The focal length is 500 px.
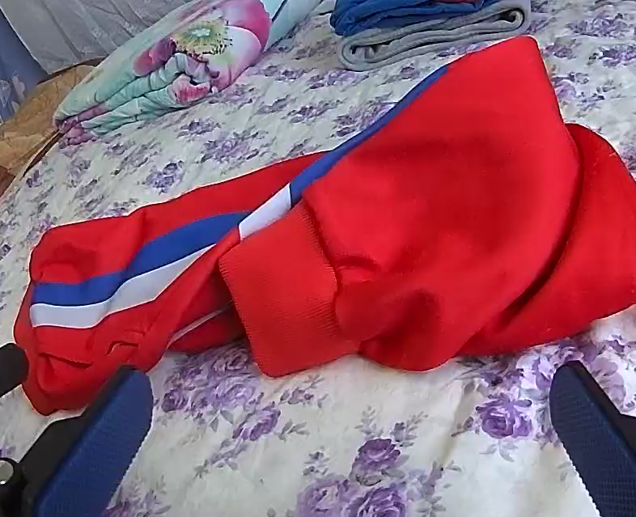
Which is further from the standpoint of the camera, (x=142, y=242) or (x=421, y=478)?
(x=142, y=242)

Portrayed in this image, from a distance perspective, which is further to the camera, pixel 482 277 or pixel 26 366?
pixel 26 366

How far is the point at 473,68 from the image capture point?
202mm

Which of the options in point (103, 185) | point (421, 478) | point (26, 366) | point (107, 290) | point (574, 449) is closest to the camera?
point (574, 449)

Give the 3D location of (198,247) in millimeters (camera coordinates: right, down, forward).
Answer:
(-69, -6, 283)

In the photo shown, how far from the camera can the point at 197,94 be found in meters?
0.677

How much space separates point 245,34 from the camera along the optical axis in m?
0.700

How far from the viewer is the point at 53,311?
0.283m

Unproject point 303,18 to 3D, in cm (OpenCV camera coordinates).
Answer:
(-3.3, -44.2, 84.7)

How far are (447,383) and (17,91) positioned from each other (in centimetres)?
171.7

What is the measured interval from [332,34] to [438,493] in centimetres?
73.7

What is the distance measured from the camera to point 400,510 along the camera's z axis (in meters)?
0.154

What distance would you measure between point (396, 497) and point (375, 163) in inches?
5.48

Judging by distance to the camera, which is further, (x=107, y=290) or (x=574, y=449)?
(x=107, y=290)

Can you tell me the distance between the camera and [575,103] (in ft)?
1.075

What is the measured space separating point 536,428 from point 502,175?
0.328ft

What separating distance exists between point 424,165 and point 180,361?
16.9cm

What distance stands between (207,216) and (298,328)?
10.8 centimetres

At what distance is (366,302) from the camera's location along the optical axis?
0.194 m

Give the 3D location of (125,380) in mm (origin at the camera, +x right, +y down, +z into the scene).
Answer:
(-42, 27, 101)

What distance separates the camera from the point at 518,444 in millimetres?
157

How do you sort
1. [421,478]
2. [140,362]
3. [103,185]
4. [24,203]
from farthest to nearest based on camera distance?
[24,203], [103,185], [140,362], [421,478]

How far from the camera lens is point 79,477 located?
78 mm
